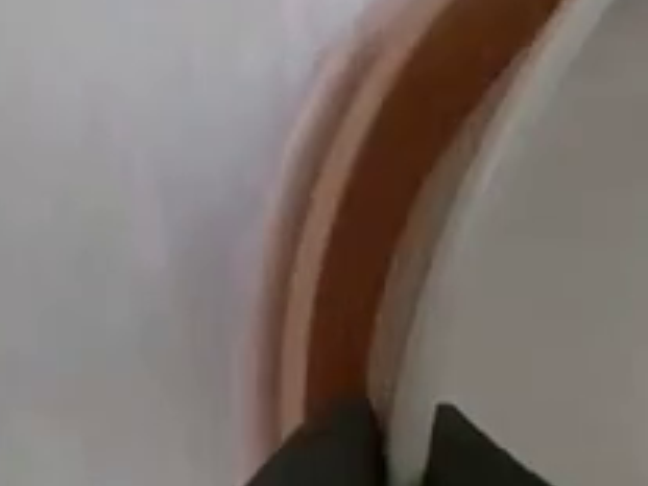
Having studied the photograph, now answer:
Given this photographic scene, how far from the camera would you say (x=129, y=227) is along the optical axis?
204 millimetres

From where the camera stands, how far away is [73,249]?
20.3 cm

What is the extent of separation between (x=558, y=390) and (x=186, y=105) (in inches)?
3.75

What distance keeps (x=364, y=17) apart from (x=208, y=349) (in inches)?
2.91

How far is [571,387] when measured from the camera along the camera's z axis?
6.09 inches

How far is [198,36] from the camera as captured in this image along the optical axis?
205mm

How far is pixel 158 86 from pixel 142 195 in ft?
0.073

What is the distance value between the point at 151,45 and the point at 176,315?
54 mm

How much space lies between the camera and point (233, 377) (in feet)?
0.671

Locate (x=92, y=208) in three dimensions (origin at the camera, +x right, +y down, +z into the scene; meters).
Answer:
(-0.047, -0.007, 0.203)

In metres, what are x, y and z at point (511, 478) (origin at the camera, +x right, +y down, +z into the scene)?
(0.015, 0.019, 0.083)

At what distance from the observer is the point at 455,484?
0.082m

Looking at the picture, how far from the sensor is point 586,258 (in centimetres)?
15.2

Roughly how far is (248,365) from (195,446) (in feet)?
0.064

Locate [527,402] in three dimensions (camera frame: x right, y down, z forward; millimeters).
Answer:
(30, 24, 151)

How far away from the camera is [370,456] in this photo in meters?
0.088

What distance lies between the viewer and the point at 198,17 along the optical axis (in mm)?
205
